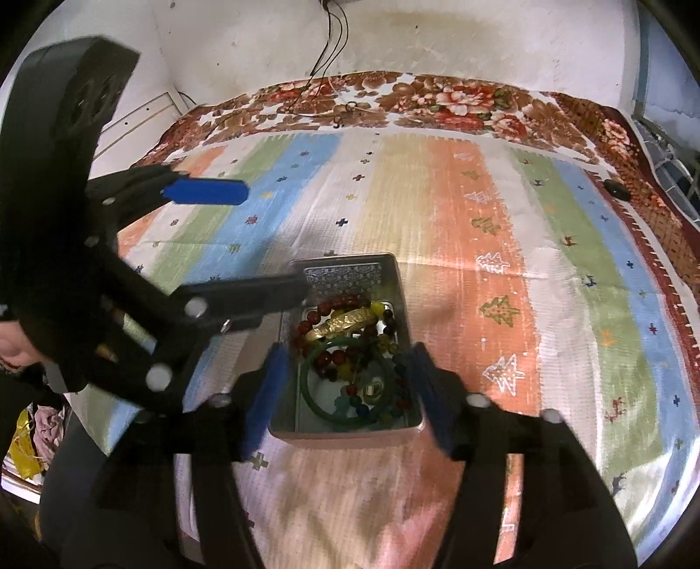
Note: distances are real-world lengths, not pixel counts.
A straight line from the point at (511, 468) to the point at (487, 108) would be 83.2 centimetres long.
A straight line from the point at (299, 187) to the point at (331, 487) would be 41.5 centimetres long.
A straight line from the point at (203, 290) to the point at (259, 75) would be 124.5 centimetres long.
